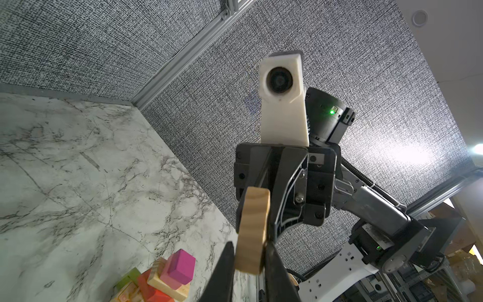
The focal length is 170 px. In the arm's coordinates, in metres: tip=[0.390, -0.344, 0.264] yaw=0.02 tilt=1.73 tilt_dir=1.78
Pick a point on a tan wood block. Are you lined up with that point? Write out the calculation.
Tan wood block: pixel (252, 232)
Spot straight below the gripper: (247, 252)
Error right in the image ≈ -0.010 m, after correcting for the viewing angle (in raw pixels, the point is right of the landing spot)
Error up in the image ≈ -0.004 m
Image right, in the arm's axes = (cos(yaw), sin(yaw)) = (cos(0.02), sin(0.02)) = (1.000, 0.020)
Image up, in the arm's axes = (-sin(yaw), cos(yaw)) = (-0.020, 1.000)
Move = error right · image right + error up · image up = -0.010 · (1.000, 0.020) + (-0.004) · (-0.020, 1.000) = (-0.010, -0.004) m
Goal = tip + move = (0.390, -0.344) + (-0.010, -0.004) = (0.380, -0.348) m
Length of the move = √((-0.010)² + (-0.004)²) = 0.011 m
Lined up (within 0.02 m)? 0.011 < 0.02, so yes
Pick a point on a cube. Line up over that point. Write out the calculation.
Cube: pixel (180, 271)
Spot straight below the gripper: (247, 252)
Error right in the image ≈ 0.034 m, after correcting for the viewing angle (in raw pixels, the point is left of the landing spot)
Error up in the image ≈ 0.102 m, after correcting for the viewing angle (in raw pixels, the point is below the landing spot)
Image right, in the arm's axes = (cos(yaw), sin(yaw)) = (cos(0.02), sin(0.02)) = (1.000, 0.020)
Image up, in the arm's axes = (-sin(yaw), cos(yaw)) = (-0.020, 1.000)
Move = error right · image right + error up · image up = 0.034 · (1.000, 0.020) + 0.102 · (-0.020, 1.000) = (0.032, 0.103) m
Goal = tip + move = (0.390, -0.344) + (0.032, 0.103) = (0.422, -0.241) m
Length of the move = √(0.032² + 0.103²) = 0.108 m
Lined up to begin with (within 0.02 m)? 0.108 ≥ 0.02, so no
